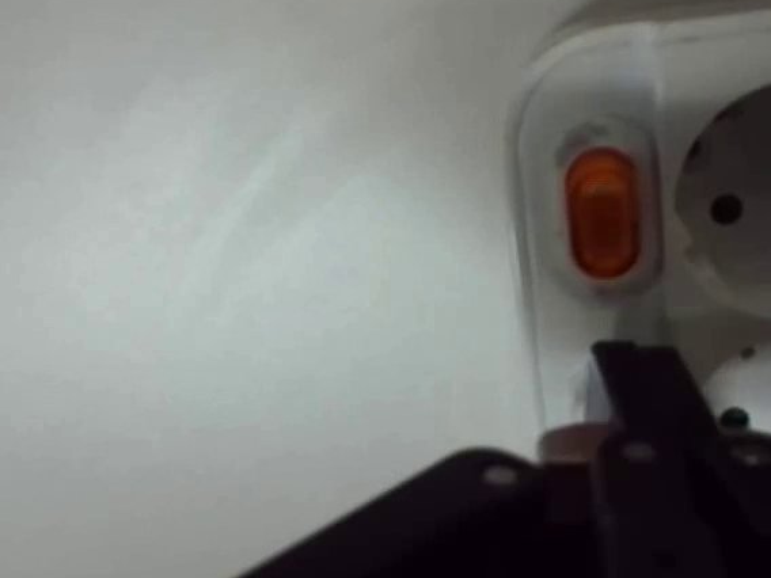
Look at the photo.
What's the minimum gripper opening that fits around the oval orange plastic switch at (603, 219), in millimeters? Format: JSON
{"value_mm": 12}
